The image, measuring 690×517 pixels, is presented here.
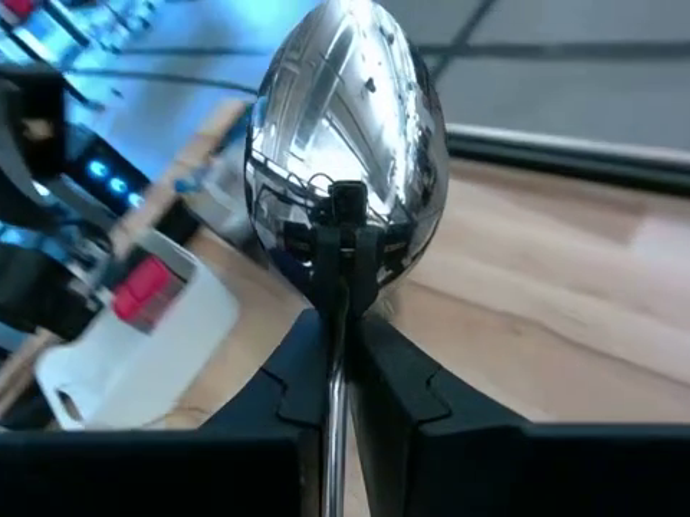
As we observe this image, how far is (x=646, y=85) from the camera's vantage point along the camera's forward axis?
56.33 inches

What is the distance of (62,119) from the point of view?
0.232m

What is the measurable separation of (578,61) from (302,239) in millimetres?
1812

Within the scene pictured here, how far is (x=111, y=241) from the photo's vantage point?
70.0 cm

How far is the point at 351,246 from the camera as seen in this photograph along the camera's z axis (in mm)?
92

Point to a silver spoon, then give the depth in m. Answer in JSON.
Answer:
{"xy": [345, 144], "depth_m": 0.095}

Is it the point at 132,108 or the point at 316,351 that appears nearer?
the point at 316,351

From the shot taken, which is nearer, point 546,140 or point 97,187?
point 546,140

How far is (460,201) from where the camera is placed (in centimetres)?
44.1

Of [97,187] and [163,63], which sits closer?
[97,187]

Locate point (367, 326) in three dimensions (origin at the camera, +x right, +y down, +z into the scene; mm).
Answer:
(4, 14, 94)

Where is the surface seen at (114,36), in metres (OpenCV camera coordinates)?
(-2.022, -1.951, 3.898)

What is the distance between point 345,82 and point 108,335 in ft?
1.698

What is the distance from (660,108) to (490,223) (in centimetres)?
126.6

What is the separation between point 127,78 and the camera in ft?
12.306

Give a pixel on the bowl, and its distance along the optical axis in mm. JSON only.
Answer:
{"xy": [337, 293], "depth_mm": 93}

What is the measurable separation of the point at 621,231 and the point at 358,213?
1.093 ft

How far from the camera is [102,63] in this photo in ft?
12.863

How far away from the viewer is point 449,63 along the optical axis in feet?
6.263
